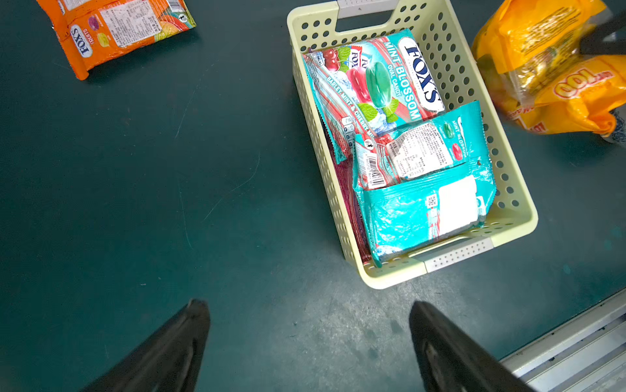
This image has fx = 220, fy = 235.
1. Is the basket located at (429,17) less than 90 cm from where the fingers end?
yes
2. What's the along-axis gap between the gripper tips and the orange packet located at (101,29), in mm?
273
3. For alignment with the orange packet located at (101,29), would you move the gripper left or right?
left
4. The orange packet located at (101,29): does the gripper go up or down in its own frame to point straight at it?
up
